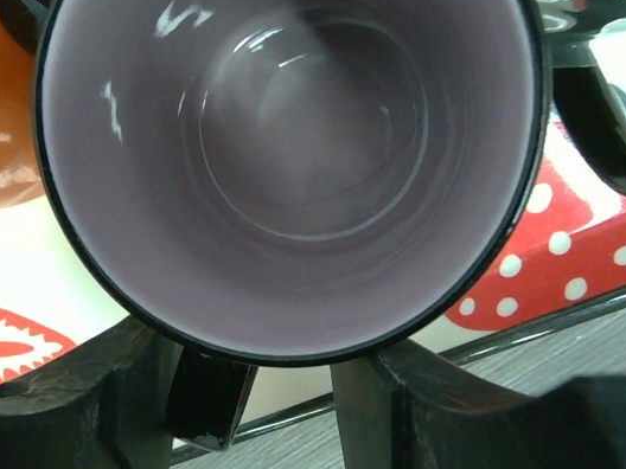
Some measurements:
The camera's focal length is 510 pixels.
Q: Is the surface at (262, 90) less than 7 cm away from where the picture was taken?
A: No
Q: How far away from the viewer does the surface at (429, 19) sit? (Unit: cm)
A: 10.6 cm.
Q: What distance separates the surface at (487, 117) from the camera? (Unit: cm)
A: Roughly 9.5 cm.
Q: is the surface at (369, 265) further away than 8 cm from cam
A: Yes
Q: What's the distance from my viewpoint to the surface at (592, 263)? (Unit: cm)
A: I'd say 16.8 cm.
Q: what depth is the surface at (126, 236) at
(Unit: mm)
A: The depth is 101 mm.
